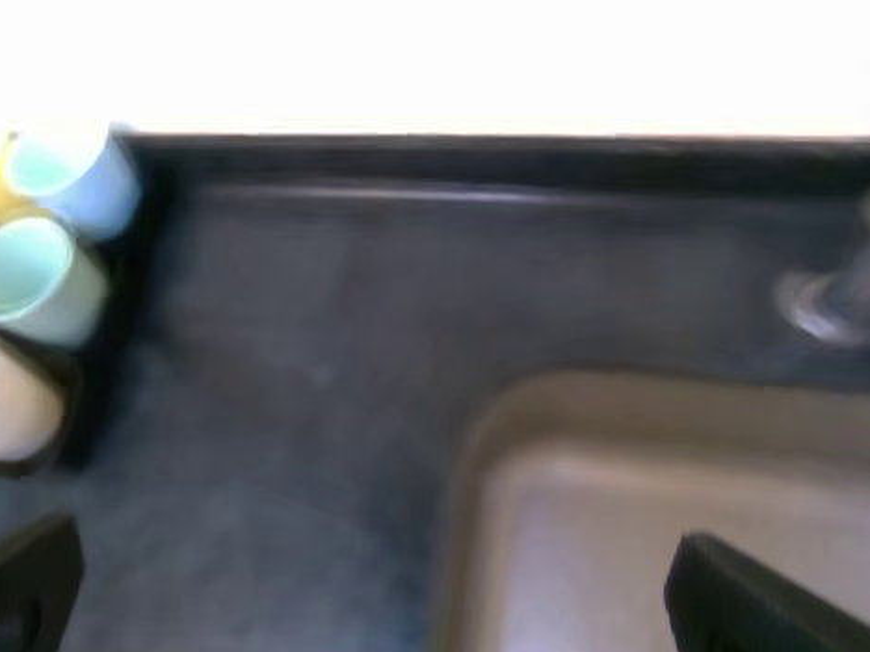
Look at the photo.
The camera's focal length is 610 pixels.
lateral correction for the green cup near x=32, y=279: left
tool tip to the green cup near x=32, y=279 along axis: 31.6 cm
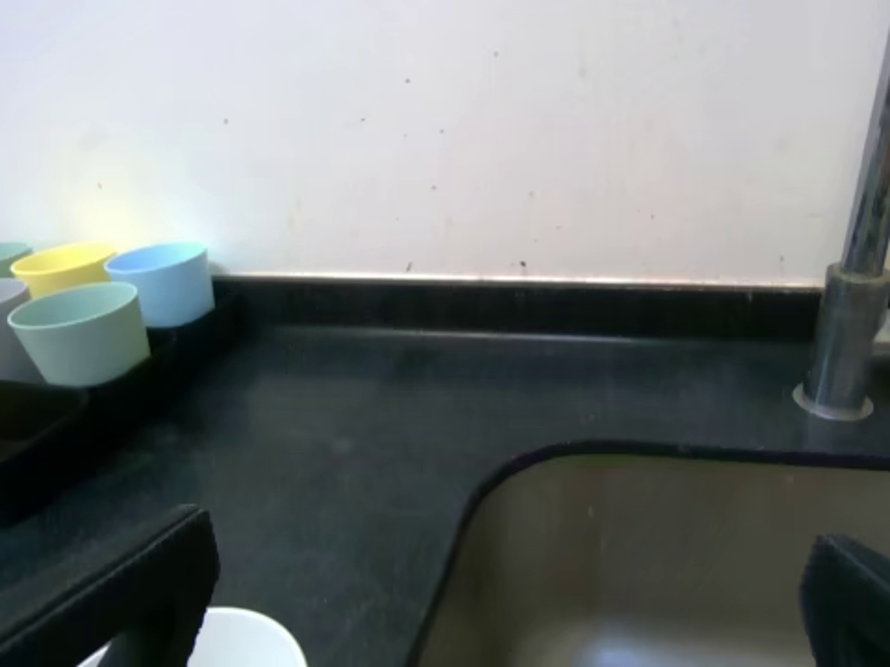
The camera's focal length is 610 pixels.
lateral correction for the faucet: right
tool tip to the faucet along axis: 26.6 cm
